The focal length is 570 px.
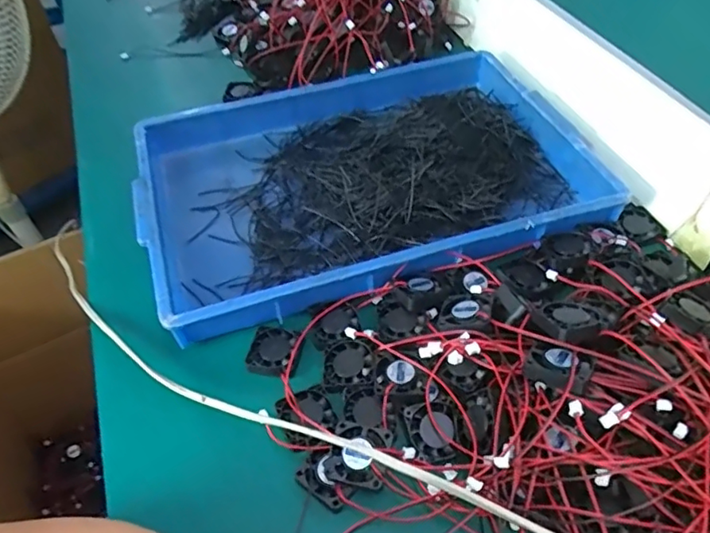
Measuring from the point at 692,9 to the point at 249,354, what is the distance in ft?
3.066

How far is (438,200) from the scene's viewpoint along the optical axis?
538 millimetres

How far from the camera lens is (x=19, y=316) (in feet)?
2.901

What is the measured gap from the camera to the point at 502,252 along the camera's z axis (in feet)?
1.628

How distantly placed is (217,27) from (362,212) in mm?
520

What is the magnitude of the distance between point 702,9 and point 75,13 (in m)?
1.012

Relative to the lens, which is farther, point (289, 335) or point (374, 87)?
point (374, 87)

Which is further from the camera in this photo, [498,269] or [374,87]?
[374,87]

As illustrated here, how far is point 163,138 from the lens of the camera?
0.640 metres

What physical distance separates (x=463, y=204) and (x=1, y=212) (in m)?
1.007

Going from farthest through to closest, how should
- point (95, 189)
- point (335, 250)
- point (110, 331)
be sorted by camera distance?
point (95, 189) > point (335, 250) > point (110, 331)

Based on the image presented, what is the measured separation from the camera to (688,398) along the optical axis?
0.351 m

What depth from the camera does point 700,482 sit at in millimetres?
319

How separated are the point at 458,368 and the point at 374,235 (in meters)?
0.170

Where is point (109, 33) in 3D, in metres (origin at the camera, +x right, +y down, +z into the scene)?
(-0.384, -0.365, 0.886)

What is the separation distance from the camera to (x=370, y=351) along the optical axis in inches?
17.60

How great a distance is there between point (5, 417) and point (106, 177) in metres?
0.580

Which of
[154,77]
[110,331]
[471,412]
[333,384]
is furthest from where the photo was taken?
[154,77]

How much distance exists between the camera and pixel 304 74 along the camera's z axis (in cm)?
74.8

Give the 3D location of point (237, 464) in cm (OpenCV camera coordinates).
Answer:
(-8.5, 14.3, 40.9)

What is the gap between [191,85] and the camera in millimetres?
804

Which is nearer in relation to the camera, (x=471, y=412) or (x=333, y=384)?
(x=471, y=412)

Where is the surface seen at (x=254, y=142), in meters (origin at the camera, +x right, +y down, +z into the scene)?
(-0.118, -0.145, 0.659)
